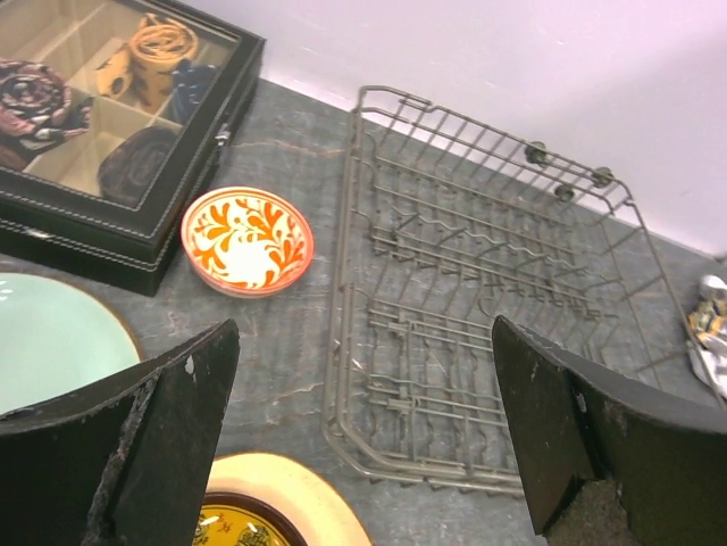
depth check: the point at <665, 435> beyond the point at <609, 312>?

Nope

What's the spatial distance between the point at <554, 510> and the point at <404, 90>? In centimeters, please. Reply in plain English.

Taking depth into account, the point at <554, 510> and the point at <404, 90> are 63.8 cm apart.

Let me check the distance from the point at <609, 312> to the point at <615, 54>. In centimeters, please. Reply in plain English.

Going straight from the point at <609, 312> to the point at <615, 54> covers 35.1 cm.

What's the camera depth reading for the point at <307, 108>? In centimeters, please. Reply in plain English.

The camera sees the point at <307, 108> at a depth of 61.9 cm.

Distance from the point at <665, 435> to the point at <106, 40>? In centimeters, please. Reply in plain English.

The Euclidean distance from the point at <106, 40> to the point at <665, 435> measures 56.3 cm.

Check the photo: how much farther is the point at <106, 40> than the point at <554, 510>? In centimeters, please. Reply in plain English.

The point at <106, 40> is more remote from the camera than the point at <554, 510> by 35.1 cm.

